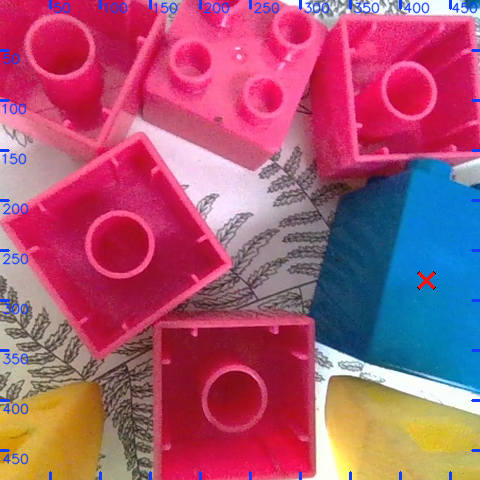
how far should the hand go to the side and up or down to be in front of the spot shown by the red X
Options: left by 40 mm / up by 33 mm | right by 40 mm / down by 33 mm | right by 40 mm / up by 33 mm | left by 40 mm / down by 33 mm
right by 40 mm / up by 33 mm
